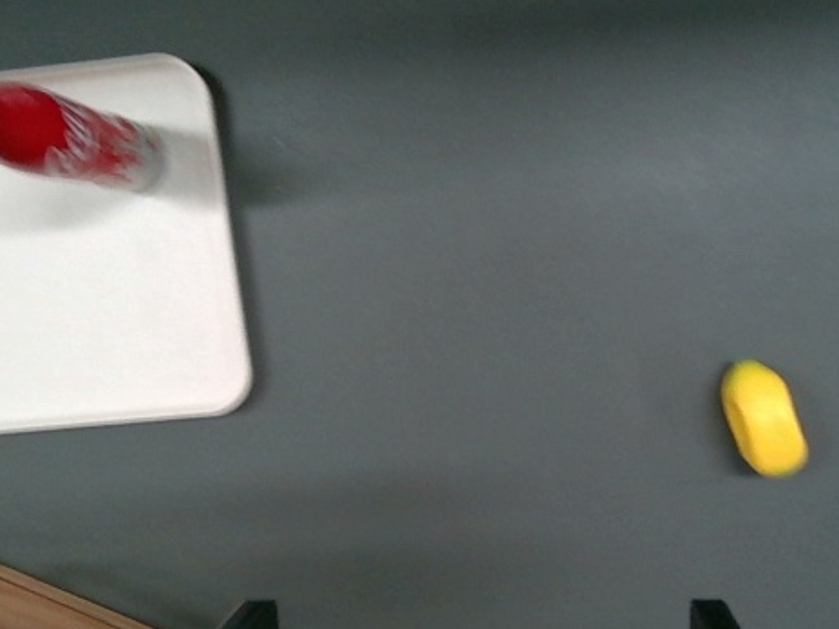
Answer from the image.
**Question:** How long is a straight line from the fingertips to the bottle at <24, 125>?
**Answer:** ~16 in

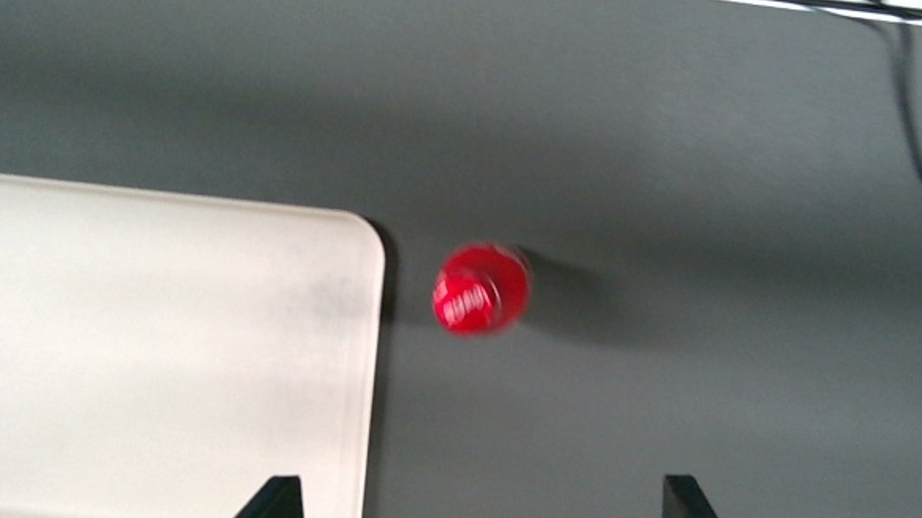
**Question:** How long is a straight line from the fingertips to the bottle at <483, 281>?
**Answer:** ~7 in

